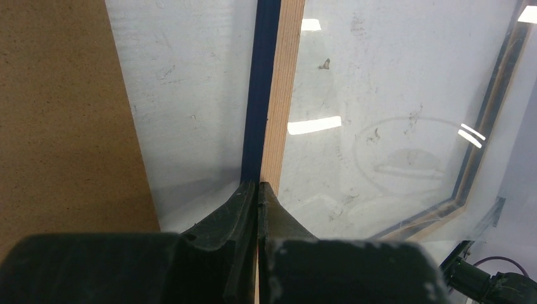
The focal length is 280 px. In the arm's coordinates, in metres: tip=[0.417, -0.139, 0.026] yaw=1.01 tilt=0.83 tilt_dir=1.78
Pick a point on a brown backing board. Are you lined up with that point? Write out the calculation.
Brown backing board: pixel (75, 188)
Spot straight below the gripper: (241, 176)
Offset right in the image ≈ -0.079 m
Offset up in the image ≈ 0.017 m (measured parallel to the ground, though from here the point appears below the landing spot)
Image right, in the arm's axes = (cos(yaw), sin(yaw)) = (cos(1.01), sin(1.01)) = (0.532, 0.847)
Image up, in the arm's axes = (-sin(yaw), cos(yaw)) = (-0.847, 0.532)
Move = offset right * image right + offset up * image up = -0.079 * (0.532, 0.847) + 0.017 * (-0.847, 0.532) = (-0.056, -0.058) m
Target = tip + move = (0.417, -0.139) + (-0.056, -0.058) = (0.361, -0.197) m
Distance to move = sqrt((-0.056)^2 + (-0.058)^2) = 0.081 m
Lined up (within 0.02 m)? 0.081 >= 0.02, so no
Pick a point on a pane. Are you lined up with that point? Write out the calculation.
Pane: pixel (398, 63)
Spot straight below the gripper: (241, 176)
Offset right in the image ≈ 0.157 m
Offset up in the image ≈ 0.063 m
Image right, in the arm's axes = (cos(yaw), sin(yaw)) = (cos(1.01), sin(1.01)) = (0.532, 0.847)
Image up, in the arm's axes = (-sin(yaw), cos(yaw)) = (-0.847, 0.532)
Move = offset right * image right + offset up * image up = 0.157 * (0.532, 0.847) + 0.063 * (-0.847, 0.532) = (0.030, 0.166) m
Target = tip + move = (0.417, -0.139) + (0.030, 0.166) = (0.447, 0.027) m
Distance to move = sqrt(0.030^2 + 0.166^2) = 0.169 m
Lined up (within 0.02 m)? 0.169 >= 0.02, so no
